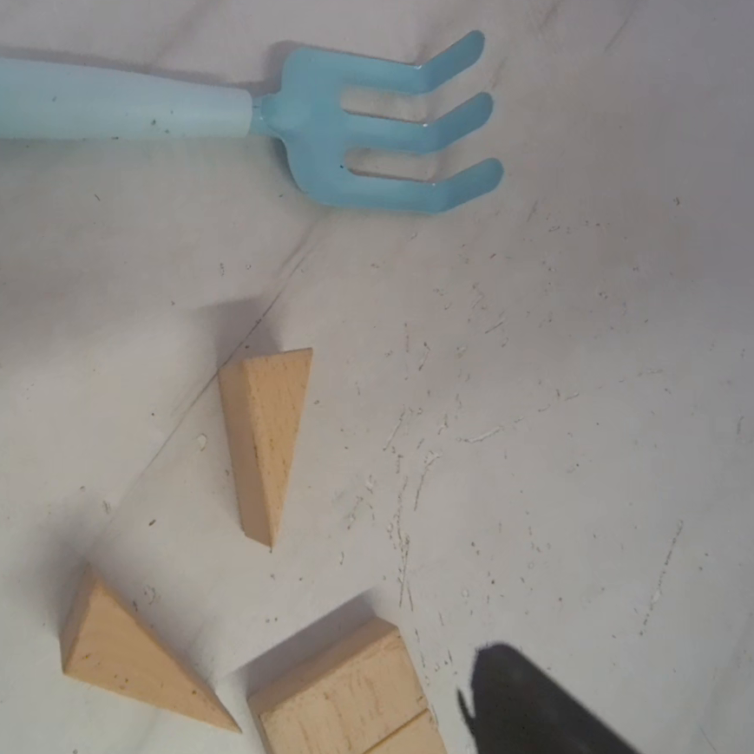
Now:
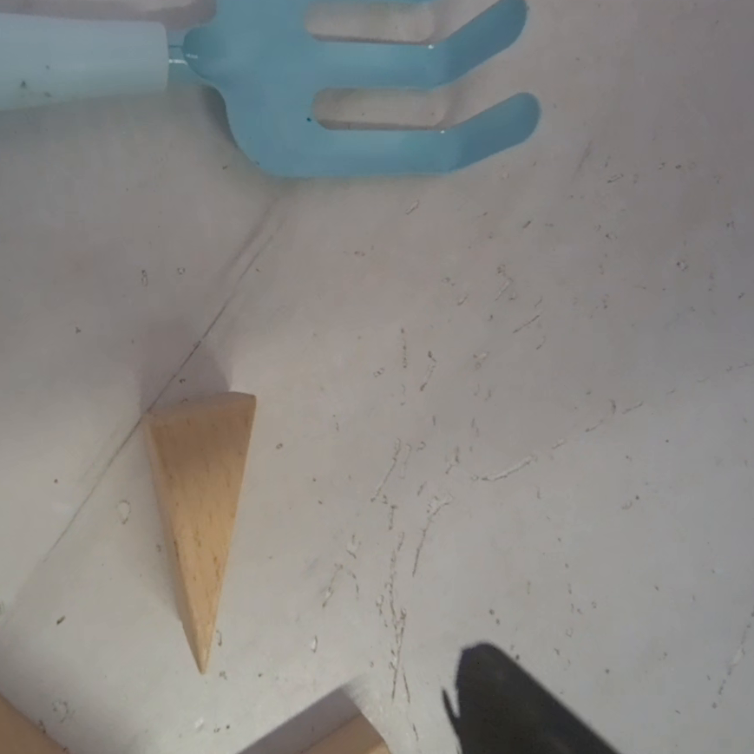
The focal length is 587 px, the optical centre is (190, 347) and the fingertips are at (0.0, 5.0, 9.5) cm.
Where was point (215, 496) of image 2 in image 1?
[284, 418]
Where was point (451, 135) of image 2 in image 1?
[440, 187]
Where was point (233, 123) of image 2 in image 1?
[291, 164]
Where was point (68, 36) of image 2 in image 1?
[187, 92]
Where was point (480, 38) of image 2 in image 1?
[460, 121]
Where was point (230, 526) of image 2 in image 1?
[294, 440]
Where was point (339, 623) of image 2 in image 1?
[360, 543]
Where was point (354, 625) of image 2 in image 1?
[371, 545]
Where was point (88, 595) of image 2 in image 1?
[172, 505]
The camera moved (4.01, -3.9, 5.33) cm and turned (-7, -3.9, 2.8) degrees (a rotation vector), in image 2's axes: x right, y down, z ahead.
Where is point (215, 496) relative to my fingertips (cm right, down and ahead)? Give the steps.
Match in image 1: (284, 418)
Lens distortion: small
Corrected for the turn = (284, 418) rotated by (7, 3.9, -2.8) degrees = (326, 341)
Disparity in y = 341 - 496 = -155 px
Pixels from centre = 341 - 347 = -6 px
Depth = (focal length · move down - pixels from centre · move ahead) / disparity = (587 · (-3.9) - (-6) · 5.33) / (-155) = (-2289.3 - (-31.98)) / (-155) = -2257.32 / (-155) = 14.6 cm
Right of the camera ≈ 0.6 cm
Down from the camera ≈ 3.5 cm
Offset = (right, down, depth) - fingertips = (0.6, 3.5, 14.6) - (0.0, 5.0, 9.5) = (0.6, -1.5, 5.1) cm
Between the fingers? no
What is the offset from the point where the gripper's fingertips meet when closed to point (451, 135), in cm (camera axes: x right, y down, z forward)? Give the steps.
Match in image 1: (440, 187)
Lens distortion: small
Corrected for the turn = (440, 187) rotated by (7, 3.9, -2.8) degrees = (491, 86)
Disparity in y = 86 - 135 = -49 px
Pixels from centre = 86 - 347 = -261 px
Depth = (focal length · move down - pixels from centre · move ahead) / disparity = (587 · (-3.9) - (-261) · 5.33) / (-49) = (-2289.3 - (-1391.13)) / (-49) = -898.17 / (-49) = 18.3 cm
Right of the camera ≈ 8.2 cm
Down from the camera ≈ -6.2 cm
Offset = (right, down, depth) - fingertips = (8.2, -6.2, 18.3) - (0.0, 5.0, 9.5) = (8.2, -11.2, 8.8) cm
Between the fingers? no
